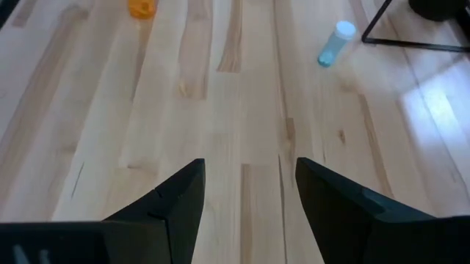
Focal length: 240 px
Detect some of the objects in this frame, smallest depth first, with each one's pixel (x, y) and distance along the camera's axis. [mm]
1. light blue vial: [344, 31], 297 mm
2. black metal stand: [365, 38], 378 mm

